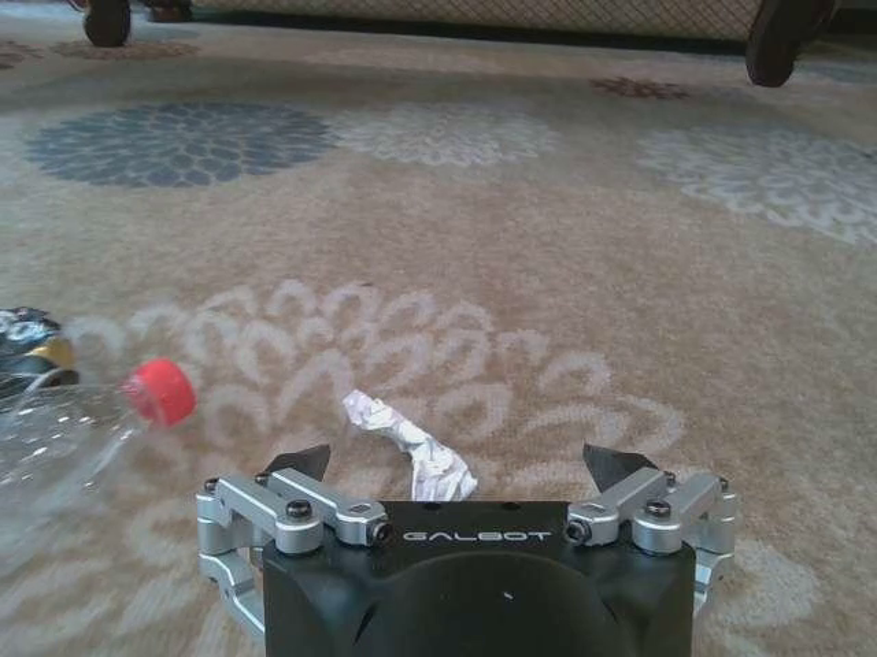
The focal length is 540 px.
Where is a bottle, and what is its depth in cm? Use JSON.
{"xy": [69, 437], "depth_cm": 26.3}
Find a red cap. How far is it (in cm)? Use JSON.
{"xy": [169, 397], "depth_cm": 25.0}
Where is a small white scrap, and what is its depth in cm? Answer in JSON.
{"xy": [443, 478], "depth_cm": 25.1}
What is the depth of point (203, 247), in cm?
44.8
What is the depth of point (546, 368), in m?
0.336
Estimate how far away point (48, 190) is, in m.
0.533
